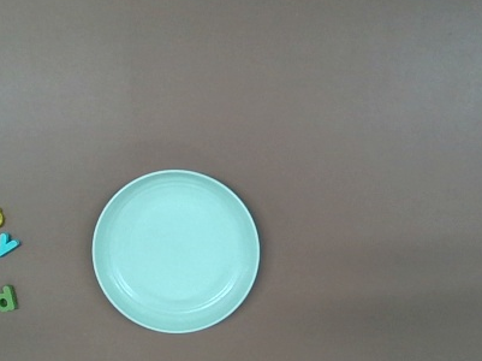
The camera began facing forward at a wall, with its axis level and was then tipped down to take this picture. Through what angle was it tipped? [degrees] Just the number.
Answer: 85
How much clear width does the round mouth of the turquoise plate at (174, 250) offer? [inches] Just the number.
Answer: 7.3
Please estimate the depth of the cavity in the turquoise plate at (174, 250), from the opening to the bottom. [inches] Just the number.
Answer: 0.8
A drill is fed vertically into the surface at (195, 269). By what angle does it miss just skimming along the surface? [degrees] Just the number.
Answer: 89
